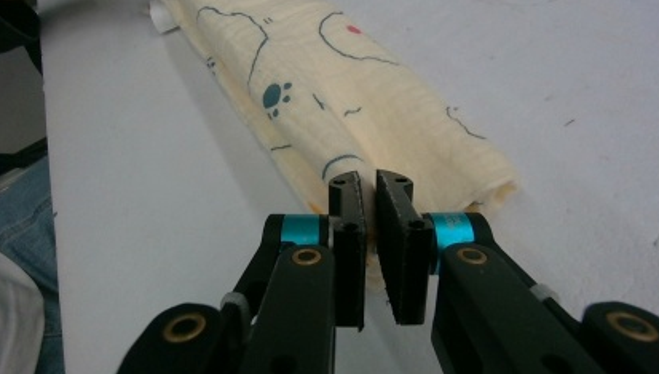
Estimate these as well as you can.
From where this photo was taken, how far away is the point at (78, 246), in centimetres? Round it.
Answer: The camera is 17 cm from the point at (78, 246).
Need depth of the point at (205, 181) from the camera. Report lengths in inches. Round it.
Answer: Around 7 in.
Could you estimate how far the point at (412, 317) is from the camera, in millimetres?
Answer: Maybe 81 mm.
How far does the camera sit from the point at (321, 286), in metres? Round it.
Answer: I'd estimate 0.06 m.
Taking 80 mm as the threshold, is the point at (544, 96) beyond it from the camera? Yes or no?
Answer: Yes
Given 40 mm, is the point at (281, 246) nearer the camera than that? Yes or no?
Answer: No
